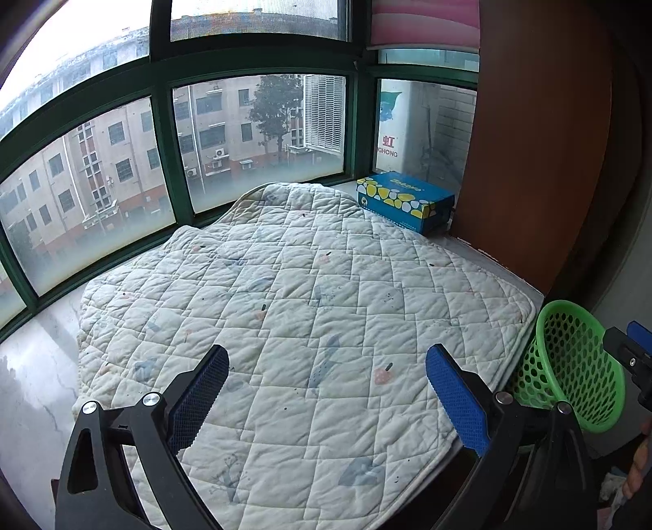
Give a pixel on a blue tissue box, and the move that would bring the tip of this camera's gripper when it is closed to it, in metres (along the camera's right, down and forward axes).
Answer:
(406, 202), offset (0.186, -0.208, 0.411)

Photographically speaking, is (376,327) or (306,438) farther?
(376,327)

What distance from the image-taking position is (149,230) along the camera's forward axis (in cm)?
57.3

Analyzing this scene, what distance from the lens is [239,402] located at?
0.901 feet

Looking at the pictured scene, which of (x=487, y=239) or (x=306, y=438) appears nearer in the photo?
(x=306, y=438)

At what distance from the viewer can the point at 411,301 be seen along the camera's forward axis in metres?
0.404

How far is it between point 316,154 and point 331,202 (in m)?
0.258

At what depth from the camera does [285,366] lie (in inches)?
12.52

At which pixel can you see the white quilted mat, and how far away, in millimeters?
(306, 306), 402 millimeters

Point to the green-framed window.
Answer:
[163, 151]

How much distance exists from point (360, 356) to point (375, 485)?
176 millimetres

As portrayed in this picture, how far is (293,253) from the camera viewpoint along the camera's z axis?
0.511 metres

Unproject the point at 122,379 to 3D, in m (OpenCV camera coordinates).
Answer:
(-0.315, 0.158, 0.271)

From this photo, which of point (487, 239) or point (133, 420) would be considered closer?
point (133, 420)

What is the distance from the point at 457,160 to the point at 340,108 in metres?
0.679

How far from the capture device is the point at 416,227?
55.4cm

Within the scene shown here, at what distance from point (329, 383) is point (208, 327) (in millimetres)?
209

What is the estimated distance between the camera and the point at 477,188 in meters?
0.459

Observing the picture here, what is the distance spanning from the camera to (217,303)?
40.6cm

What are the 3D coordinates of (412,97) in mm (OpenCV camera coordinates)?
(354, -737, 787)
